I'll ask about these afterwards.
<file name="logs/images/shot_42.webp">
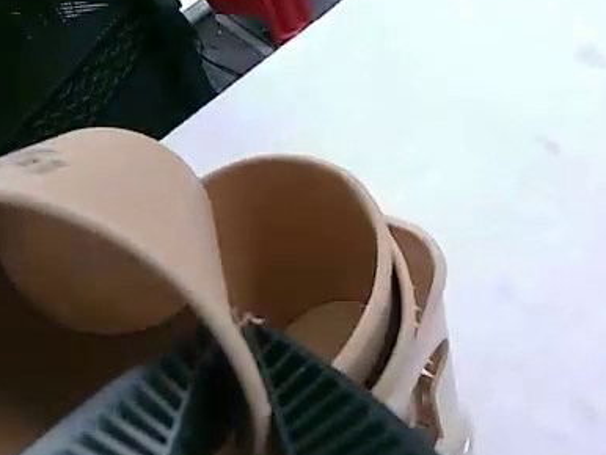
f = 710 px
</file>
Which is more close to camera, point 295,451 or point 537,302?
Point 295,451
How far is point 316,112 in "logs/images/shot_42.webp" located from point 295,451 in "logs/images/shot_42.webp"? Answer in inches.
11.4 inches
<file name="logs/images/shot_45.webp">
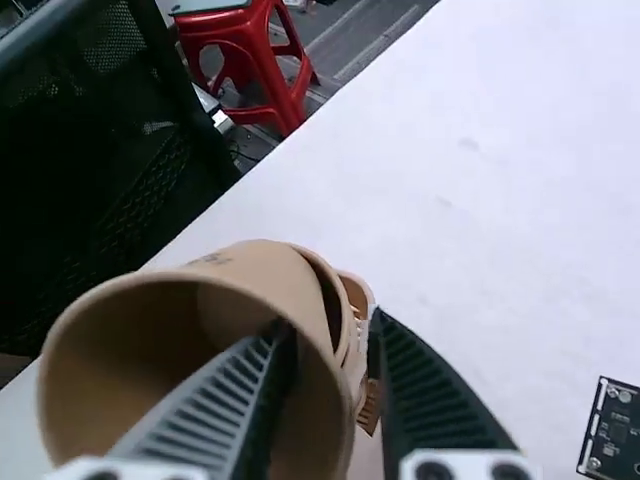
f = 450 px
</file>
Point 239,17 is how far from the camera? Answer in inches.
37.0 inches
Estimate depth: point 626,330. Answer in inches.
11.3 inches
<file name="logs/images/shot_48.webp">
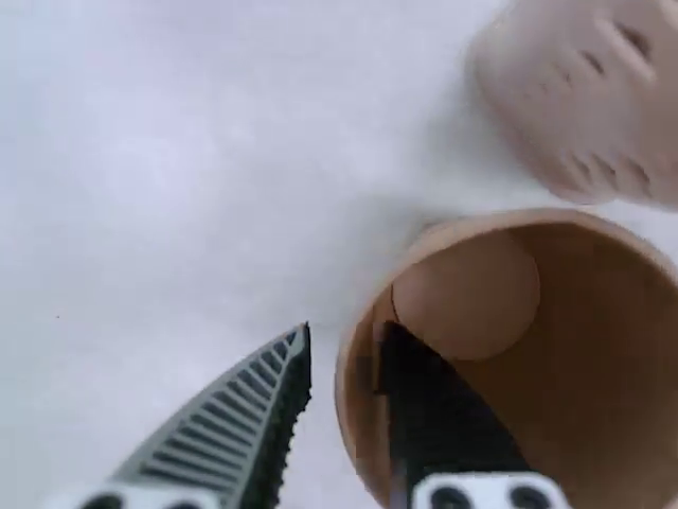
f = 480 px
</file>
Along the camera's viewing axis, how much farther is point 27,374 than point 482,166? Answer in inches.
1.3 inches
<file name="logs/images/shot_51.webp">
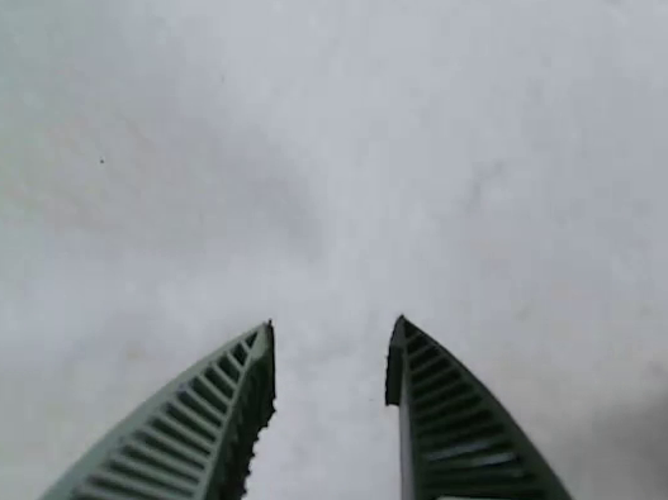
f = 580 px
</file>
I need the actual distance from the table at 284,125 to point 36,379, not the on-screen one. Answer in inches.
3.5 inches
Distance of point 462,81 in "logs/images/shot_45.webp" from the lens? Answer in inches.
15.4 inches
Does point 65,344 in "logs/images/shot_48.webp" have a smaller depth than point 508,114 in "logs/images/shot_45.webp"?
Yes
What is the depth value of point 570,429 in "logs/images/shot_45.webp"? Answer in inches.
10.6 inches
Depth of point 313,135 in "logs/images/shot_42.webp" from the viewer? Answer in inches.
14.5 inches
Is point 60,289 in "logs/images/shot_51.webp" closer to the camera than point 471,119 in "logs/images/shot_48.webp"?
Yes
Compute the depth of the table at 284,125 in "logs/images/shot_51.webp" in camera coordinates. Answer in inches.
5.4 inches
